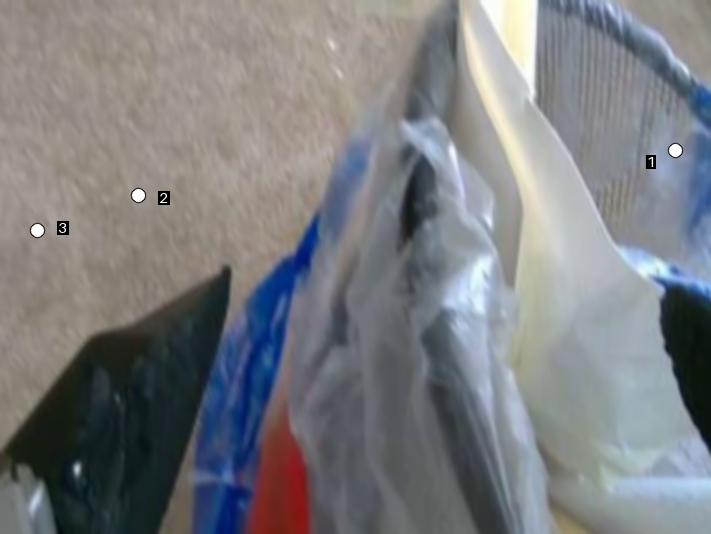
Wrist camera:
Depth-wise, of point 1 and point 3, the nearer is point 1.
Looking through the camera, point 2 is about 40.3 centimeters away.
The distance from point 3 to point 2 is 6.5 centimeters.
